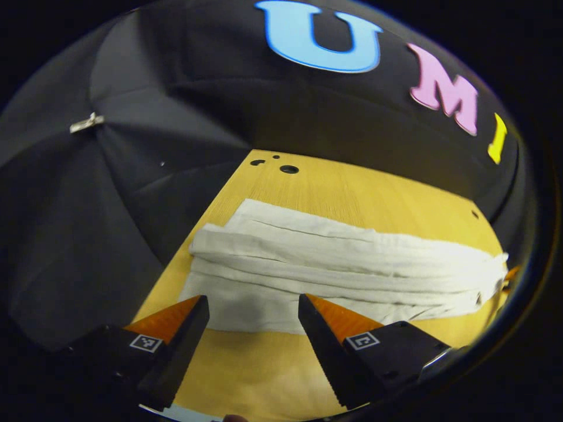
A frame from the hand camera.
Can you tell how far the surface at [373, 313] is from the camera, in centimetres? Round it.
Answer: about 17 centimetres
Check whether the distance from the camera to the surface at [272, 257] is below 46 centimetres. Reply YES or NO.
Answer: YES
How far from the camera would you say the surface at [322, 306] is, in centimetres? Round it.
Answer: about 11 centimetres
Looking at this photo, what's the depth of the surface at [285, 121], in centimetres? Round it.
Answer: about 48 centimetres
The surface at [212, 333] and the surface at [200, 101]: which of them is farther from the lens?
Answer: the surface at [200, 101]
Let me check the distance from the surface at [322, 306] to the surface at [212, 333]. Give it in centimetres. Round it.
Answer: about 12 centimetres
Looking at this photo, what's the depth of the surface at [350, 193], in centimetres? Round it.
Answer: about 42 centimetres
